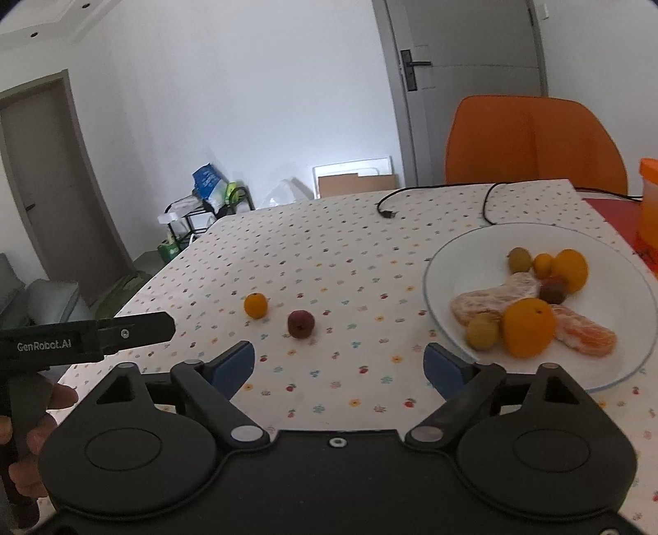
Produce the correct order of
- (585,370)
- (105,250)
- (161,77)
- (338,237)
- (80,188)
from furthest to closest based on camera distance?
(105,250)
(80,188)
(161,77)
(338,237)
(585,370)

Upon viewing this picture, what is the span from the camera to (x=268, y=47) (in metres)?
1.37

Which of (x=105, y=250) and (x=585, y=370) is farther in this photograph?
(x=105, y=250)

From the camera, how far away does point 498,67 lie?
3.847 ft

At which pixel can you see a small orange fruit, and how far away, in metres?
[255,305], 0.295 metres

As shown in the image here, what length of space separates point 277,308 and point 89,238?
262.8 centimetres

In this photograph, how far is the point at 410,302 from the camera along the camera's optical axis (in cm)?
27.3

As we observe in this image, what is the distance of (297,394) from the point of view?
0.700ft

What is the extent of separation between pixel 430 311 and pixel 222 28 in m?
2.02

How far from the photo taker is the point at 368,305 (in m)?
0.28

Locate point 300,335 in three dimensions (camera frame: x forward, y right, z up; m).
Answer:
(0.260, -0.033, -0.054)

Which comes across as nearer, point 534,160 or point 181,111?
point 534,160

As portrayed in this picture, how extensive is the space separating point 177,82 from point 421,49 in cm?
153.8

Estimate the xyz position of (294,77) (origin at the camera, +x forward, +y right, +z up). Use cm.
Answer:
(146.1, -24.7, 109.2)

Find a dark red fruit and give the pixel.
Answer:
(301,324)

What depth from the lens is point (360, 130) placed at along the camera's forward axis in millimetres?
1571

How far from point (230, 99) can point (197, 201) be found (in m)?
0.70

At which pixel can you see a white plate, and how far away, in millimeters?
(461, 251), 271 millimeters

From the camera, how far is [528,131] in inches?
22.50

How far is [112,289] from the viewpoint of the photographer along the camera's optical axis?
2129mm
